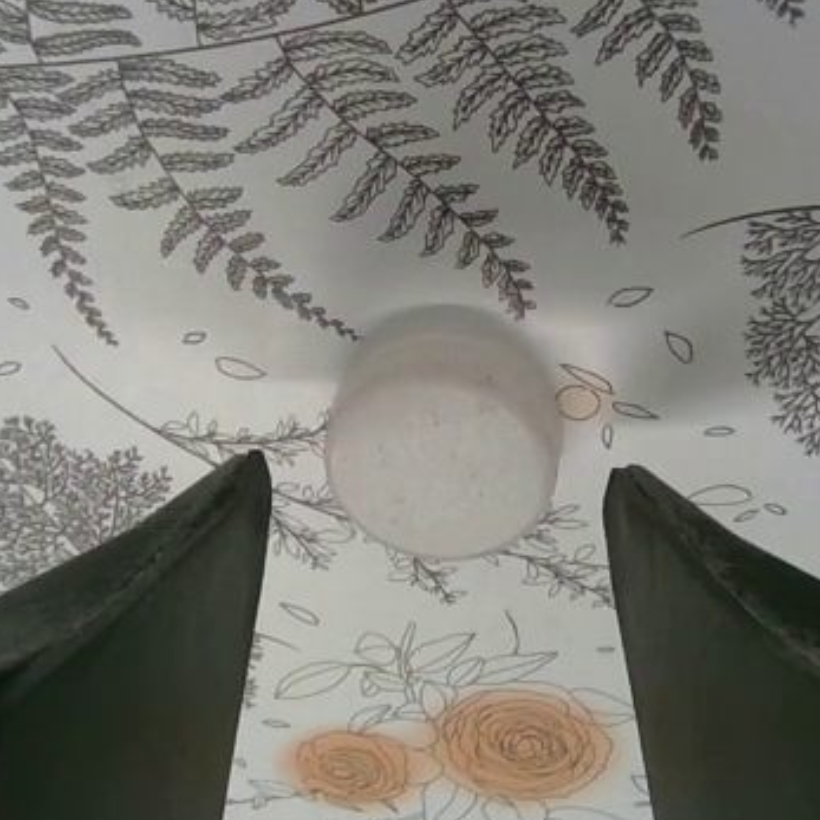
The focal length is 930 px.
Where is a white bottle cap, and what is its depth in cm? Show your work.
Location: (445, 435)
Edge pixels: (444, 308), (444, 558)
Apparent span = 558 − 308 = 250 px
Physical span ≈ 4.3 cm
Distance from the camera = focal length × physical span / apparent span = 930 × 4.3 / 250 = 16.0 cm
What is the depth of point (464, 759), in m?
0.212
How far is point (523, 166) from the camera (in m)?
0.138
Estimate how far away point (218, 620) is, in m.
0.115
